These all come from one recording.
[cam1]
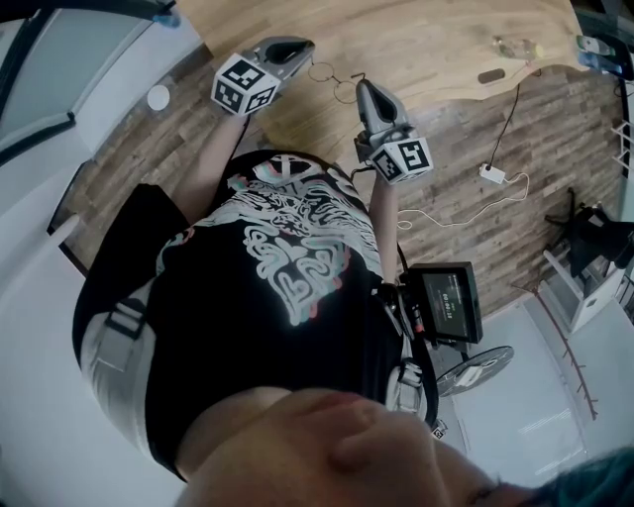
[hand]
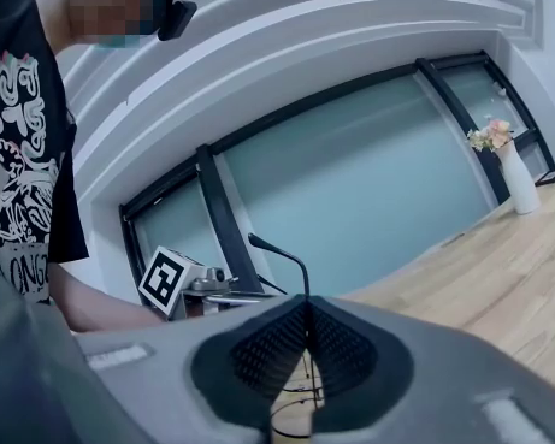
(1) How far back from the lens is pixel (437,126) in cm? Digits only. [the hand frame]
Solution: 84
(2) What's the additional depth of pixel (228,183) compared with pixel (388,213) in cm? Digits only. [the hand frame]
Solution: 26
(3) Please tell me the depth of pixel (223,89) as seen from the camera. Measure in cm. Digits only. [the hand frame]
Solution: 84
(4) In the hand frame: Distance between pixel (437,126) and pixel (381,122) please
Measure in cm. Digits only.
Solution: 42
